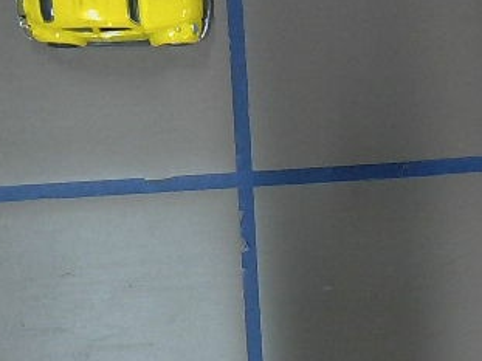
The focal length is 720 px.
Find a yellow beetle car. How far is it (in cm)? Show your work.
Position in the image: (73, 5)
Endpoints: (17, 6), (211, 1)
Apparent size = √((211 - 17)² + (6 - 1)²) = 194 px
Physical size ≈ 11.5 cm
Distance = focal length · physical size / apparent size = 720 · 11.5 / 194 = 42.7 cm
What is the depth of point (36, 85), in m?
0.448
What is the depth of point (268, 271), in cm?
46.8
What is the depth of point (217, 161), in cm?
45.6
